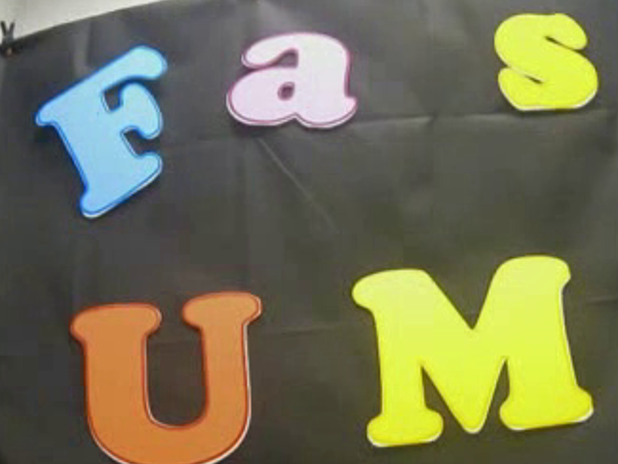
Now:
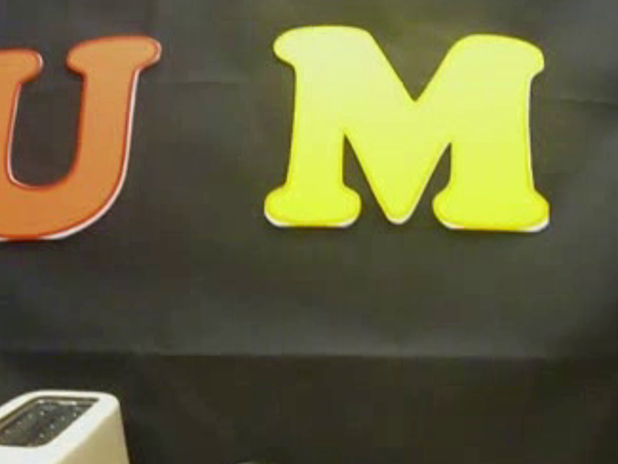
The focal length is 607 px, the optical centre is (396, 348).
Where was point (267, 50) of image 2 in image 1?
[347, 298]
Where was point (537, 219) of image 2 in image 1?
[584, 410]
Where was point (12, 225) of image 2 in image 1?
[159, 458]
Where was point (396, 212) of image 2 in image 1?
[471, 423]
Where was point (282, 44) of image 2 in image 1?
[358, 292]
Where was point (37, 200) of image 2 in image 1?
[178, 437]
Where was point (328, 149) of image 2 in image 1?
[410, 380]
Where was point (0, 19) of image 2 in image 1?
[111, 269]
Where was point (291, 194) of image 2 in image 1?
[387, 421]
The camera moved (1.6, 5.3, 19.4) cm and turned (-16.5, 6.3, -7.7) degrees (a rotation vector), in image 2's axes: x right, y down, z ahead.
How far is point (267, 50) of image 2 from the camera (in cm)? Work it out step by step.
In image 1: (347, 298)
Lens distortion: too large to triangulate
Estimated depth ~ 65.9 cm
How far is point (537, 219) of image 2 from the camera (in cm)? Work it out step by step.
In image 1: (584, 410)
Lens distortion: too large to triangulate
Estimated depth ~ 71.3 cm
